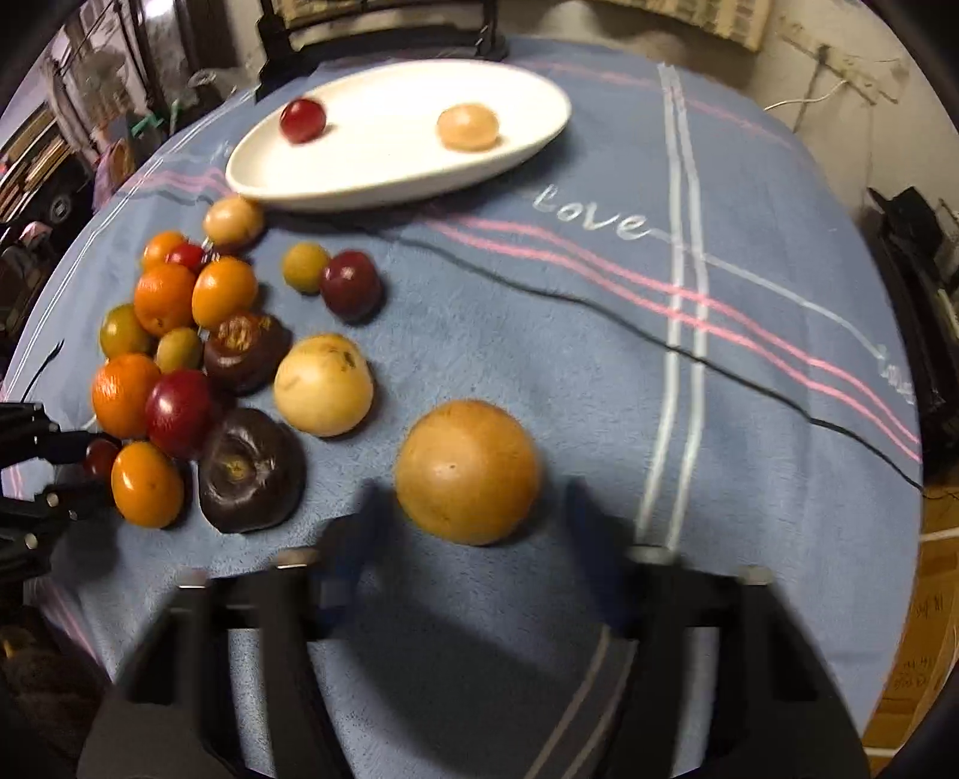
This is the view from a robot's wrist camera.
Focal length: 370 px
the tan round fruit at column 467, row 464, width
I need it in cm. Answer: roughly 4.1 cm
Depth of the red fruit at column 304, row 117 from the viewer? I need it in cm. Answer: About 21.0 cm from the camera.
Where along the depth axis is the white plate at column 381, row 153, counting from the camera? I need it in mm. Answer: 214 mm.
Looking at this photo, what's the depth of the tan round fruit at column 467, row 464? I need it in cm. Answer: That's 9.6 cm.
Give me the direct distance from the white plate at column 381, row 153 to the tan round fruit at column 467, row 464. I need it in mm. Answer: Estimated: 229 mm.
